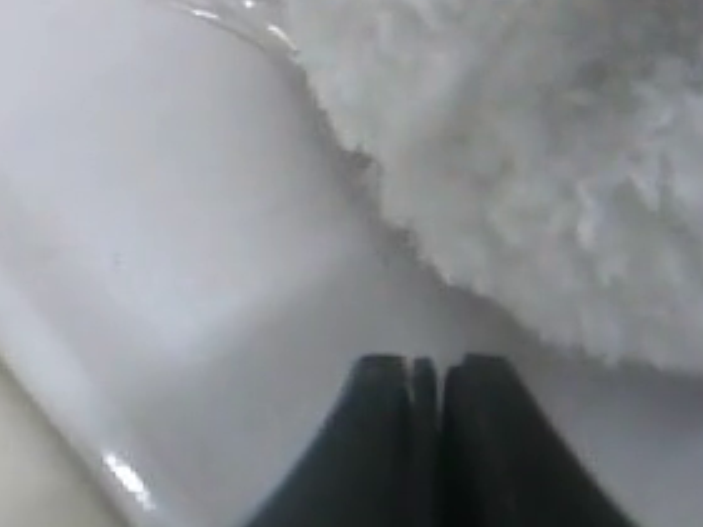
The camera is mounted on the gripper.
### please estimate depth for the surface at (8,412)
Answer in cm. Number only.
17.6

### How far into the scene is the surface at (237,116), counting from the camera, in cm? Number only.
19.4

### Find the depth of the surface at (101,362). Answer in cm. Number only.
17.9

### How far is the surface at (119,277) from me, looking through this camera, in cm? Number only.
18.3

